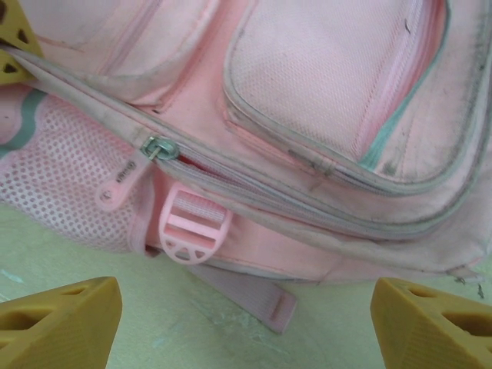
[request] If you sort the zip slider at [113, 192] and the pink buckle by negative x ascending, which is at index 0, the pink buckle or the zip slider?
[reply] the pink buckle
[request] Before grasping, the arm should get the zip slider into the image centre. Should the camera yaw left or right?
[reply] left
